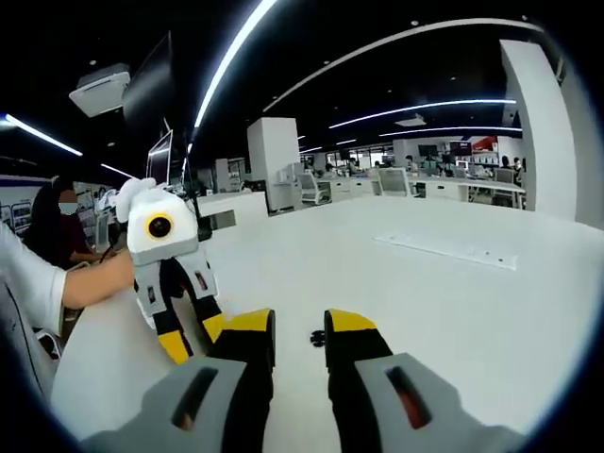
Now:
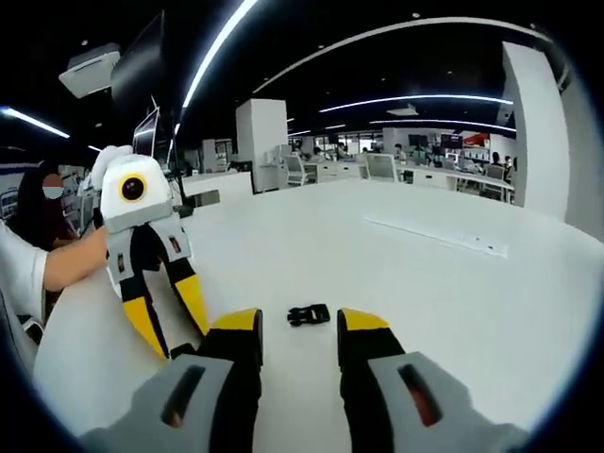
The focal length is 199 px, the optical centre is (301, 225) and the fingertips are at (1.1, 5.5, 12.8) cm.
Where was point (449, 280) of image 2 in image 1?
[458, 296]
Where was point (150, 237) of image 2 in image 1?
[177, 270]
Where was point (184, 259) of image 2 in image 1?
[210, 296]
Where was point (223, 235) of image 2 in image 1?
[242, 260]
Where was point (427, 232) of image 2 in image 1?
[437, 249]
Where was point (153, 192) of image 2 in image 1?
[179, 230]
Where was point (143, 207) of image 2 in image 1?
[170, 243]
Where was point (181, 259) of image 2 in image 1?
[208, 296]
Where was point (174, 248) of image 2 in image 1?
[200, 285]
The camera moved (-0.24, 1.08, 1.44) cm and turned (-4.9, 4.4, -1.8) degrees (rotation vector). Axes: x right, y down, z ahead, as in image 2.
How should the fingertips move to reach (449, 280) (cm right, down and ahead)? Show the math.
Match in image 1: (458, 296)
Lens distortion: too large to triangulate
Depth ≈ 16.6 cm
Right of the camera ≈ 16.2 cm
Down from the camera ≈ 6.0 cm
Offset = (right, down, depth) - fingertips = (16.2, 6.0, 16.6) - (1.1, 5.5, 12.8) = (15.1, 0.5, 3.8) cm
Between the fingers? no
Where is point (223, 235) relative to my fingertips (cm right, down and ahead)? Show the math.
Match in image 1: (242, 260)
Lens distortion: small
With the camera's turn undone = (242, 260) rotated by (4.9, -4.4, 1.8) degrees = (225, 241)
Disparity in y = 241 - 235 = 6 px, too small to triangulate
Depth ≈ 34.0 cm
Right of the camera ≈ -14.1 cm
Down from the camera ≈ 1.8 cm
Offset = (right, down, depth) - fingertips = (-14.1, 1.8, 34.0) - (1.1, 5.5, 12.8) = (-15.2, -3.7, 21.2) cm
Between the fingers? no
